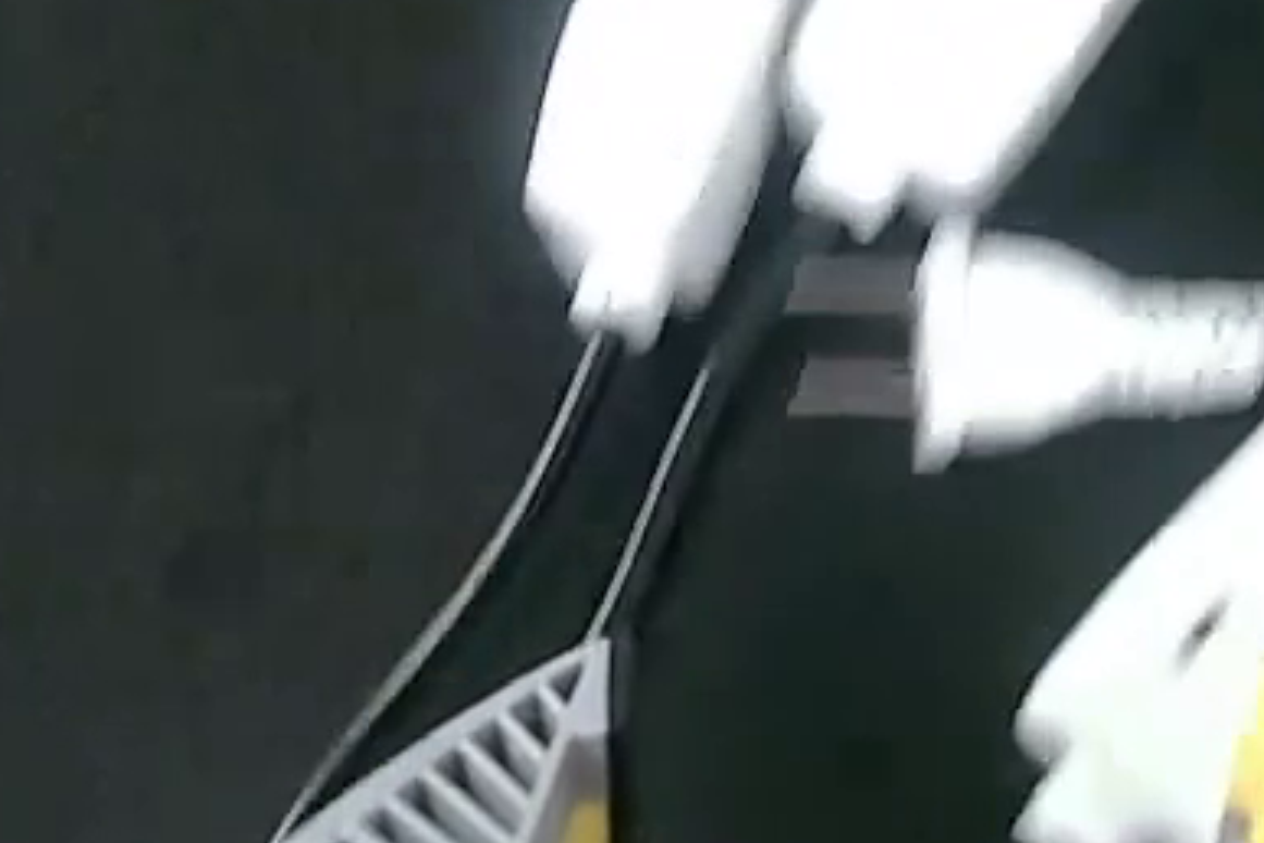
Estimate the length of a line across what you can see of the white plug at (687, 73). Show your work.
Real size ≈ 2.5 cm
Opposite edges: (562, 39), (776, 97)
Size in the image = √((776 - 562)² + (97 - 39)²) = 222 px
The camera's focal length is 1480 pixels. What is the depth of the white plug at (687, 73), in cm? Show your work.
Distance from the camera = focal length × real size / size in the image = 1480 × 2.5 / 222 = 16.7 cm
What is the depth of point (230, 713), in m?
0.173
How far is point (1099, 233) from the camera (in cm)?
17.9
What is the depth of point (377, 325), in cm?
18.4
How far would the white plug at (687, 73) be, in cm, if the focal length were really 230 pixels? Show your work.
Distance from the camera = focal length × real size / size in the image = 230 × 2.5 / 222 = 2.6 cm
